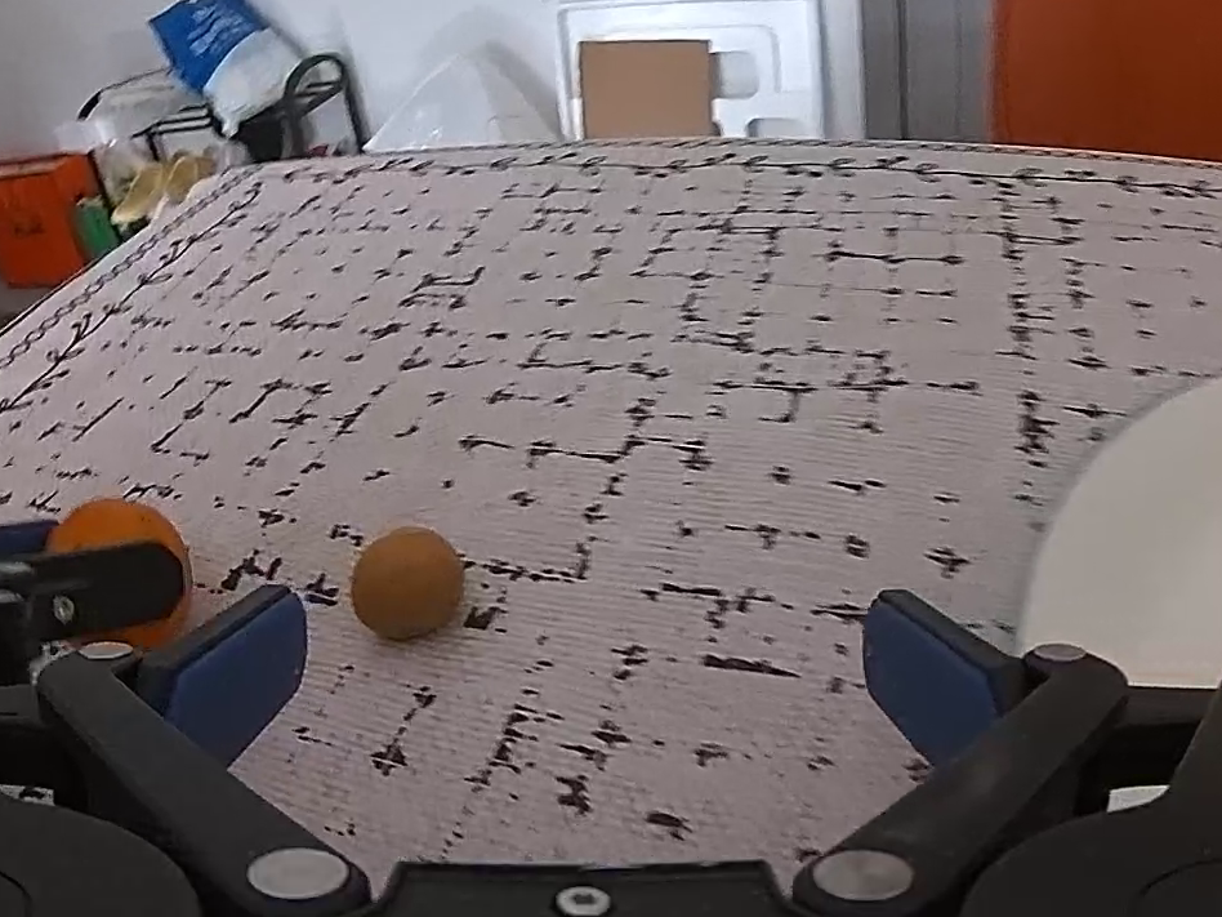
width of the small brownish-yellow fruit seen at column 409, row 577 in scene	1.0 inches.
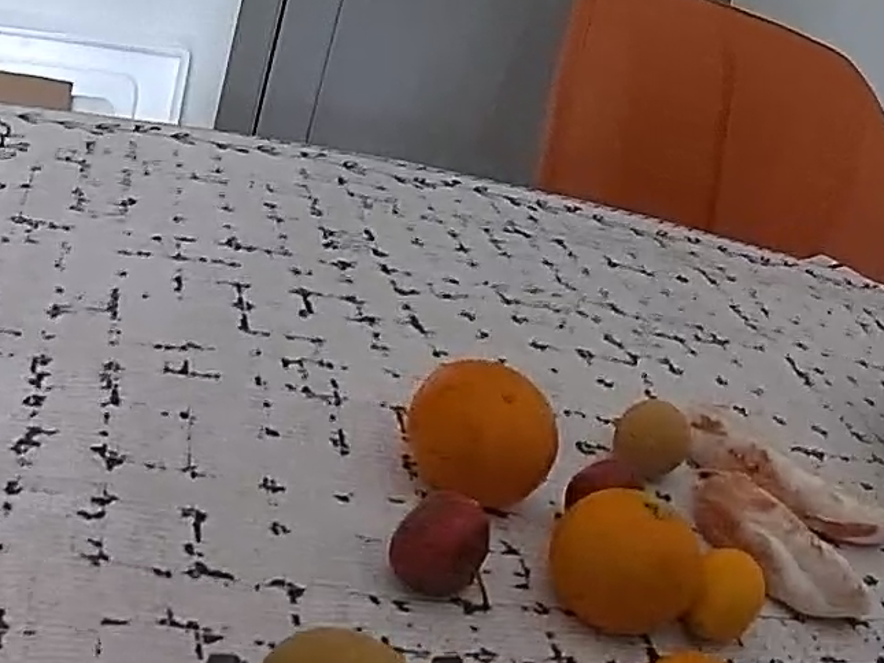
width of the brown fruit seen at column 437, row 548 in scene	0.9 inches.
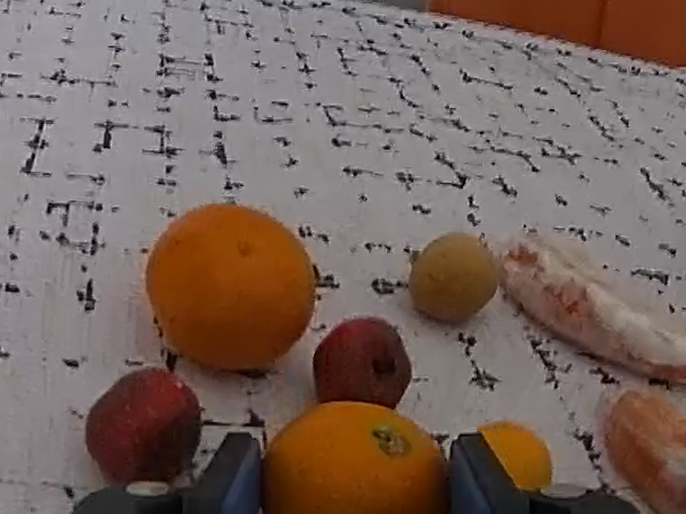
width of the yellow-green fruit seen at column 453, row 276 in scene	1.1 inches.
